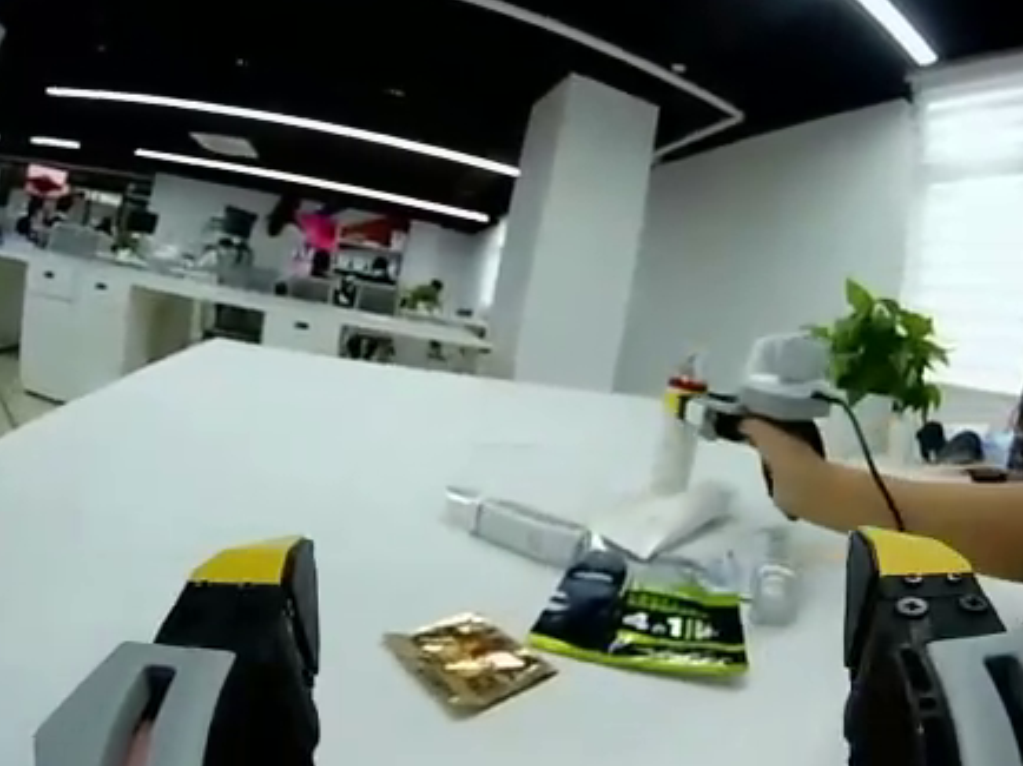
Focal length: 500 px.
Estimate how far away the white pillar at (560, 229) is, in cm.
350.4
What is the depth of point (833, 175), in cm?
276.1
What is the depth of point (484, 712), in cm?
16.3
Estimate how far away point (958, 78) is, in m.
1.969
